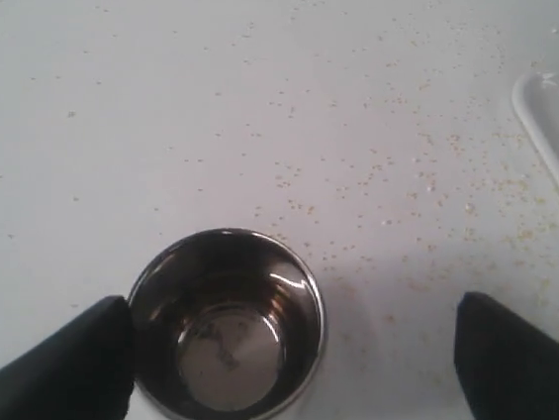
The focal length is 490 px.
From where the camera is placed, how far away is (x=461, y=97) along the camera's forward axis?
313mm

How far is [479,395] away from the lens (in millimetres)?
106

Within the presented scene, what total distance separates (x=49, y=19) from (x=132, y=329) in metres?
0.276

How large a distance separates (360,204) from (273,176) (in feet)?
0.170

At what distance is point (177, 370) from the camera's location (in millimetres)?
222

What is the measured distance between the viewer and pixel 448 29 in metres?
0.342

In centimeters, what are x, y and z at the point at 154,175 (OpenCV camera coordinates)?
(-7.0, -1.9, 27.3)

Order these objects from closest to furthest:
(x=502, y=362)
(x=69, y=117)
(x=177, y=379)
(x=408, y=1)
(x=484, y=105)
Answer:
(x=502, y=362), (x=177, y=379), (x=69, y=117), (x=484, y=105), (x=408, y=1)

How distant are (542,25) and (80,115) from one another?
12.70 inches

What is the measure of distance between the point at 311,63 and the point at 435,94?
8.3 cm

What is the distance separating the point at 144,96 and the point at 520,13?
27.6 cm

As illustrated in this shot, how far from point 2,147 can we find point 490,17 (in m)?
0.332

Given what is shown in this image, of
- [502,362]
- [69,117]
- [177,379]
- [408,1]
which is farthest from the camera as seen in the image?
[408,1]

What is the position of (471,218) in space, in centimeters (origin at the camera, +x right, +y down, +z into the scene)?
(10.8, 0.5, 27.3)

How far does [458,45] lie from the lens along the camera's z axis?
33.5 cm

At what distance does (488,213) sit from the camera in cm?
27.6

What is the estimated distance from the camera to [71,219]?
258mm

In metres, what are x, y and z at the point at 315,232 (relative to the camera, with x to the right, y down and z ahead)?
(0.019, 0.012, 0.264)

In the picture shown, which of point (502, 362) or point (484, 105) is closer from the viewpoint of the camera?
point (502, 362)

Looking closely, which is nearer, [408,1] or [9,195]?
[9,195]

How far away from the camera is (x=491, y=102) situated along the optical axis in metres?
0.313

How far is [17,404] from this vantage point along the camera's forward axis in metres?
0.074

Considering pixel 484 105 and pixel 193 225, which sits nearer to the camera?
pixel 193 225
